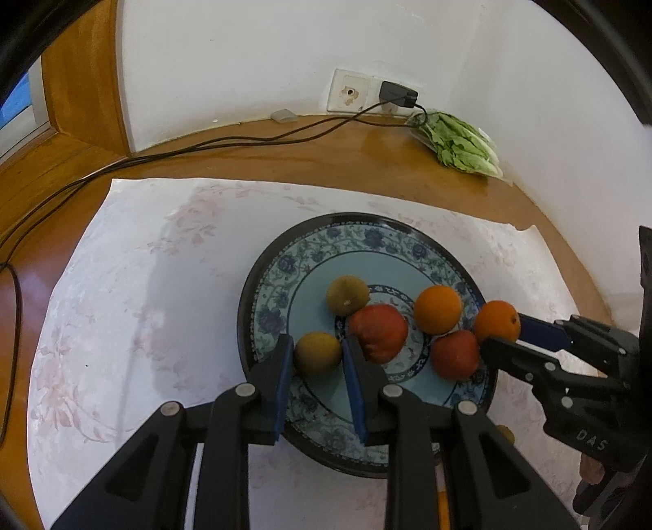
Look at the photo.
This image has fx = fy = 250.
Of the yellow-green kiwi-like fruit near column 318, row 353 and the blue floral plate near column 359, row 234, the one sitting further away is the blue floral plate.
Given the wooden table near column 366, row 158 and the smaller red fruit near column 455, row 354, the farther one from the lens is the wooden table.
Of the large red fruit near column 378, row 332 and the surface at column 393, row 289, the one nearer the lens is the large red fruit near column 378, row 332.
